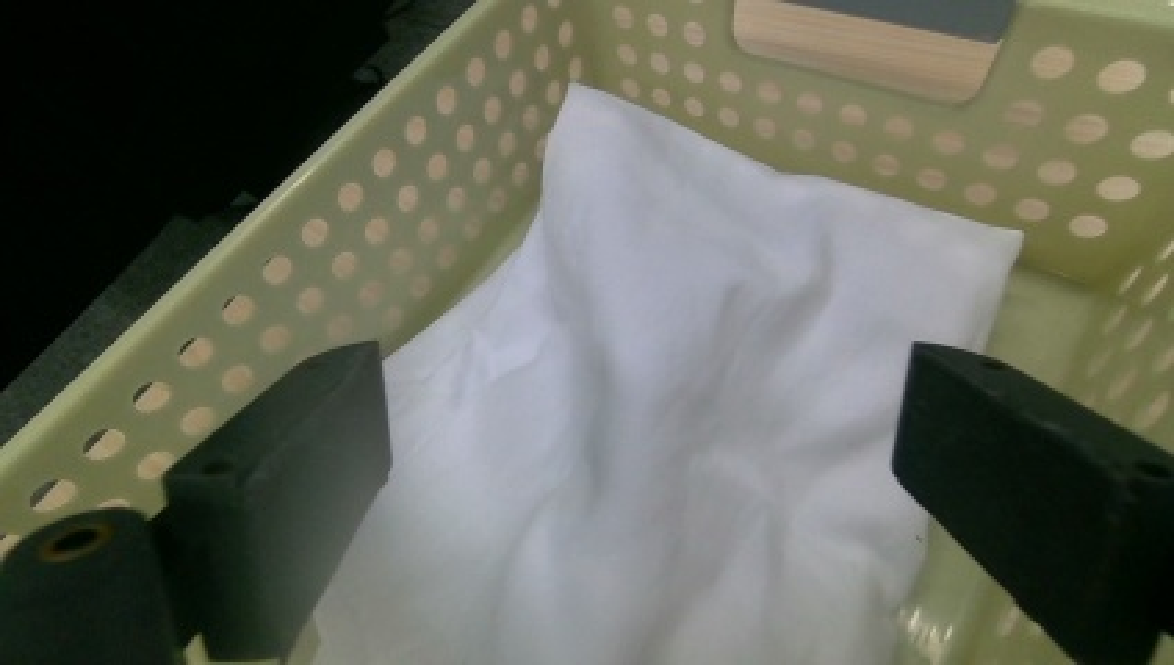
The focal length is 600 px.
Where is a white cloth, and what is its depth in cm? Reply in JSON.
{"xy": [646, 511], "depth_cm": 12.7}
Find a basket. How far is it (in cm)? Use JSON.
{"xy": [402, 211], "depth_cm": 19.8}
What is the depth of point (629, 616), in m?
0.120
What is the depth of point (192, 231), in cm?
120.8
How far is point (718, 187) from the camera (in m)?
0.195
